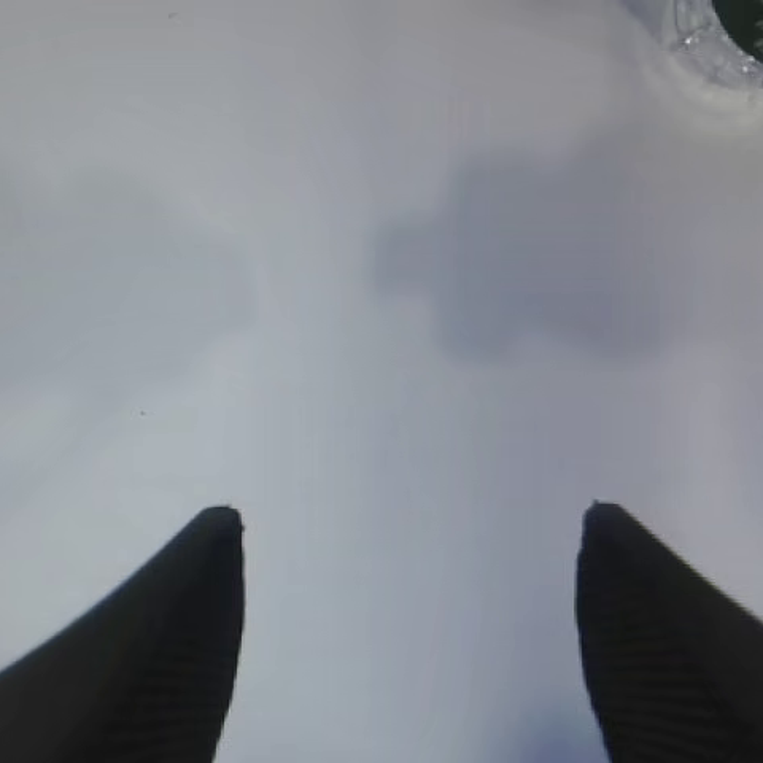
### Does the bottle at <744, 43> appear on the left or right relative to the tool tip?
Pretty sure it's right.

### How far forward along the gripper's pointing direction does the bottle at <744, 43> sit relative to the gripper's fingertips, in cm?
It's 14.3 centimetres.

